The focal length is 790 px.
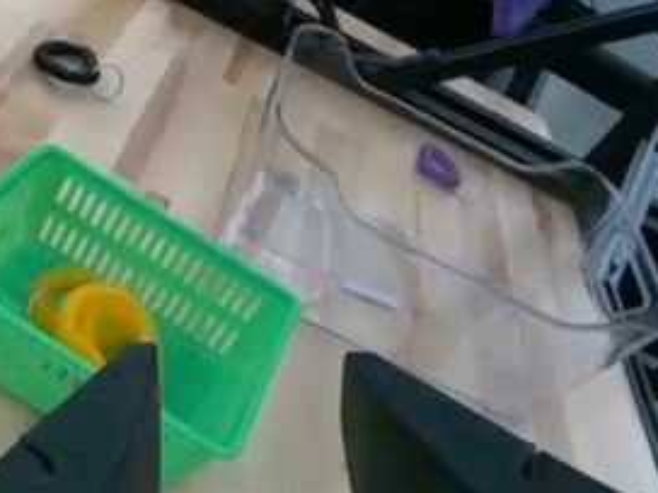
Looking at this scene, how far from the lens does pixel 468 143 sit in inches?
31.23

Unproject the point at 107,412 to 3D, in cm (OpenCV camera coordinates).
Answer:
(-2.4, 1.8, 8.0)

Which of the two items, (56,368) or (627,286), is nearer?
(56,368)

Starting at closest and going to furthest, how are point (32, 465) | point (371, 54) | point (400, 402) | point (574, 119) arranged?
point (32, 465)
point (400, 402)
point (371, 54)
point (574, 119)

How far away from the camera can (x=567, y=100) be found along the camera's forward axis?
102.8cm

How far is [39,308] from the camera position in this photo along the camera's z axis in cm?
36.6

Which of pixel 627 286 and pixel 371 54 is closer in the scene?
pixel 627 286

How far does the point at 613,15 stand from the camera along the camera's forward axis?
2.431 feet

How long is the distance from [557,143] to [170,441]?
2.389 ft

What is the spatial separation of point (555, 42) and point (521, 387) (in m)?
0.37

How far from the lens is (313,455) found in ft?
1.32

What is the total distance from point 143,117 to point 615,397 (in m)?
0.40

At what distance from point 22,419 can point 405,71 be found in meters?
0.54

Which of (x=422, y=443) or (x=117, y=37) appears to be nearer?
(x=422, y=443)

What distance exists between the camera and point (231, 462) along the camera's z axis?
0.38 m

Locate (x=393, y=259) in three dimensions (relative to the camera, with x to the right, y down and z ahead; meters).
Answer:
(0.035, 0.008, 0.472)

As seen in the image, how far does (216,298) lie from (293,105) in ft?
1.04

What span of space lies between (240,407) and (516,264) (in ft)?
1.30

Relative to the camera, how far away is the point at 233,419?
331 mm

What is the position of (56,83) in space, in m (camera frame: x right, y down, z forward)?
(-0.193, -0.116, 0.530)

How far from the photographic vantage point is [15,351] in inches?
12.27

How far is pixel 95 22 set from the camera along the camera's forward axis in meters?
0.61

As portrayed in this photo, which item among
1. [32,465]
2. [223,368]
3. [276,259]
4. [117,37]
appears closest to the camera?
[32,465]
